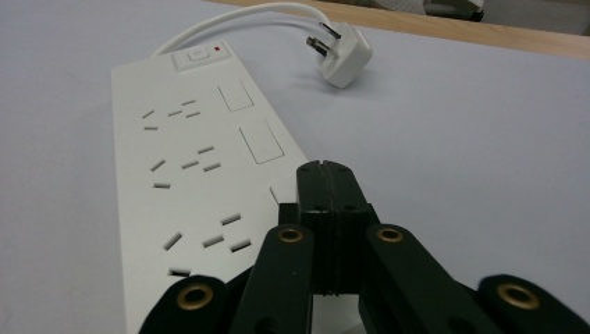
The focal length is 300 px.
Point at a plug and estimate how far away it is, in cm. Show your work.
Pixel: (347, 53)
Endpoints: (320, 68), (358, 29)
Span in pixels = √((358 − 320)² + (68 − 29)²) = 54 px
Physical span ≈ 3.5 cm
Depth = focal length × physical span ÷ span in pixels = 300 × 3.5 ÷ 54 = 19.4 cm
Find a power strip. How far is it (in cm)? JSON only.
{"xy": [209, 156], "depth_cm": 14.4}
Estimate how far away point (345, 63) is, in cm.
19.9
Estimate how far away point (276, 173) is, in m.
0.134
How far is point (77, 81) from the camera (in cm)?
24.6
